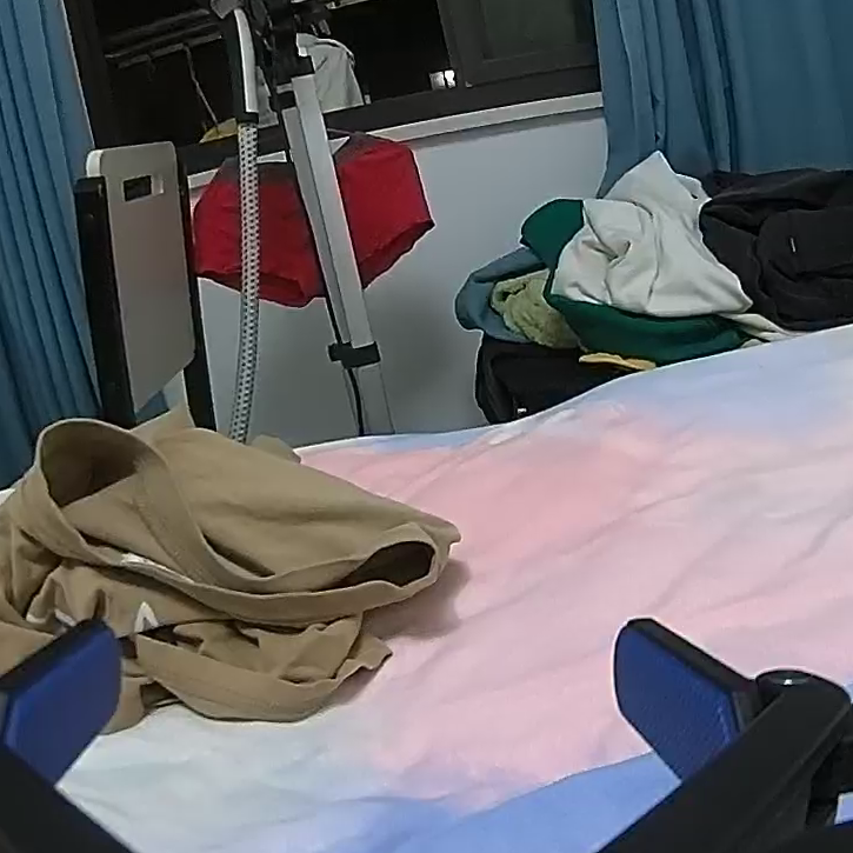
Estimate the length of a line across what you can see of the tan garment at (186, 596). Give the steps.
True span ≈ 13.9 cm
Opposite edges: (142, 715), (243, 446)
Span in the image = sqrt((243 - 142)^2 + (715 - 446)^2) = 287 px
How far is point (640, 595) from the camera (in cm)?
41.2
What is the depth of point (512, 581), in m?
0.447
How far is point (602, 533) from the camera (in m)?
0.471
